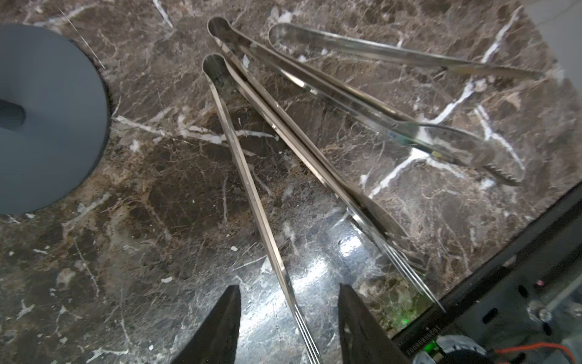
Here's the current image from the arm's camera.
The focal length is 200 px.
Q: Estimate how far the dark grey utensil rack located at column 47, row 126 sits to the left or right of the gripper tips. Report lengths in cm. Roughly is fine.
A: 19 centimeters to the left
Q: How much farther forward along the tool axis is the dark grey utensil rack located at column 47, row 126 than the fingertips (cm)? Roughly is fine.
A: approximately 10 centimeters
